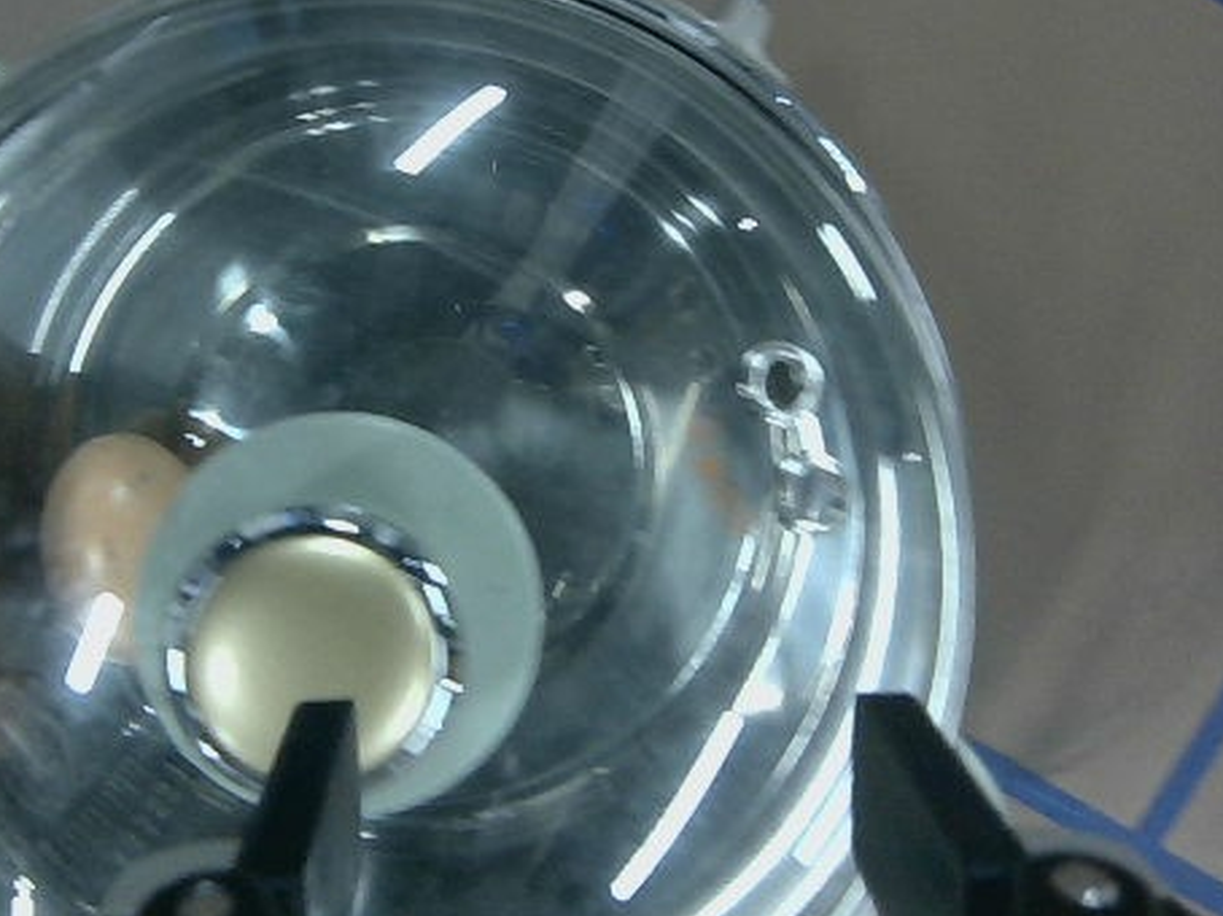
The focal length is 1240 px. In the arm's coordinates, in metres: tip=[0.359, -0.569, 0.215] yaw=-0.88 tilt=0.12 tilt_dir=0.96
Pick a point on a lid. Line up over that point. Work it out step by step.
Lid: at (408, 335)
Where the gripper would land: (576, 536)
Gap right in the image ≈ -0.043 m
Gap up in the image ≈ 0.053 m
Image right, in the arm's axes = (cos(yaw), sin(yaw)) = (cos(-0.88), sin(-0.88)) = (0.637, -0.771)
Image up, in the arm's axes = (-sin(yaw), cos(yaw)) = (0.771, 0.637)
Move = gap right * image right + gap up * image up = -0.043 * (0.637, -0.771) + 0.053 * (0.771, 0.637) = (0.013, 0.067) m
Target = tip + move = (0.359, -0.569) + (0.013, 0.067) = (0.372, -0.502) m
Length of the move = sqrt(0.013^2 + 0.067^2) = 0.068 m
Already lined up (within 0.02 m)? 0.068 >= 0.02, so no
